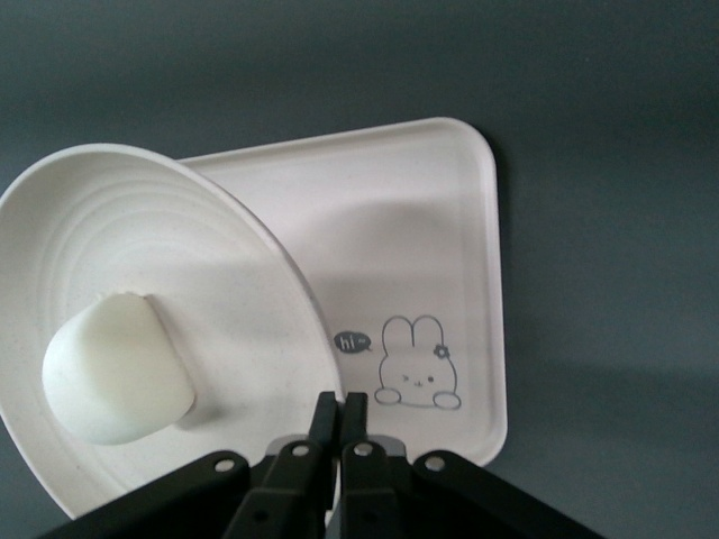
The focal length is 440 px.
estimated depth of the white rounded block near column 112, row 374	184 millimeters
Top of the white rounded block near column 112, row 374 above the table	160 millimeters
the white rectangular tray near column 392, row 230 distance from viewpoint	282 millimeters
